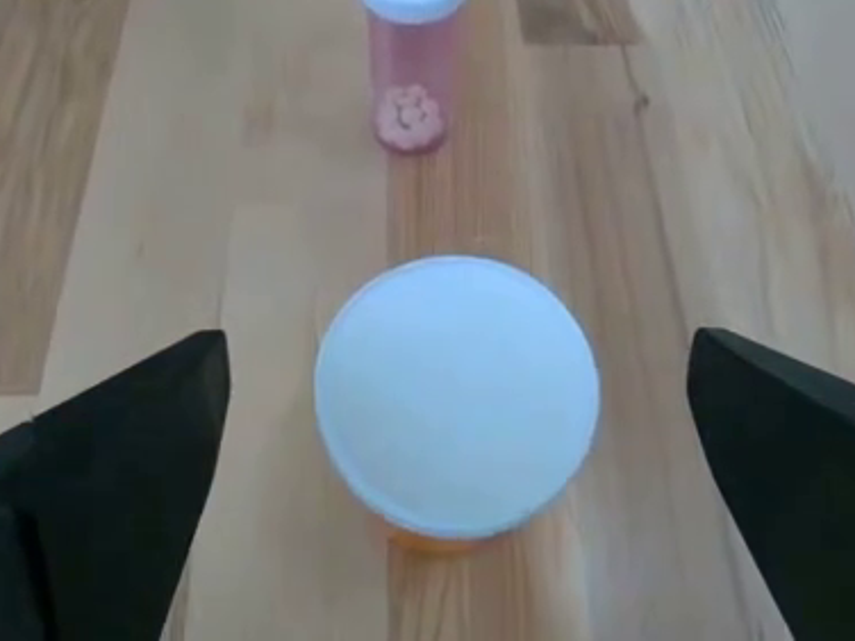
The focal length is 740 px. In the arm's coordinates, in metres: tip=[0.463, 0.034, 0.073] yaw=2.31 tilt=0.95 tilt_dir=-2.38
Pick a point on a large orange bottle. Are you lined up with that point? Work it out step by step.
Large orange bottle: pixel (455, 405)
Where the gripper would land if lowered straight down: (458, 382)
Error right in the image ≈ -0.001 m
Error up in the image ≈ -0.004 m
Image right, in the arm's axes = (cos(yaw), sin(yaw)) = (cos(2.31), sin(2.31)) = (-0.674, 0.739)
Image up, in the arm's axes = (-sin(yaw), cos(yaw)) = (-0.739, -0.674)
Move = error right * image right + error up * image up = -0.001 * (-0.674, 0.739) + (-0.004) * (-0.739, -0.674) = (0.004, 0.002) m
Target = tip + move = (0.463, 0.034) + (0.004, 0.002) = (0.467, 0.036) m
Distance to move = sqrt(0.004^2 + 0.002^2) = 0.004 m
Lined up (within 0.02 m)? 0.004 < 0.02, so yes
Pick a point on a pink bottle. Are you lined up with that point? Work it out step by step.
Pink bottle: pixel (412, 39)
Where the gripper would land if lowered straight down: (458, 382)
Error right in the image ≈ -0.006 m
Error up in the image ≈ 0.090 m
Image right, in the arm's axes = (cos(yaw), sin(yaw)) = (cos(2.31), sin(2.31)) = (-0.674, 0.739)
Image up, in the arm's axes = (-sin(yaw), cos(yaw)) = (-0.739, -0.674)
Move = error right * image right + error up * image up = -0.006 * (-0.674, 0.739) + 0.090 * (-0.739, -0.674) = (-0.062, -0.065) m
Target = tip + move = (0.463, 0.034) + (-0.062, -0.065) = (0.401, -0.031) m
Distance to move = sqrt((-0.062)^2 + (-0.065)^2) = 0.090 m
Lined up (within 0.02 m)? 0.090 >= 0.02, so no
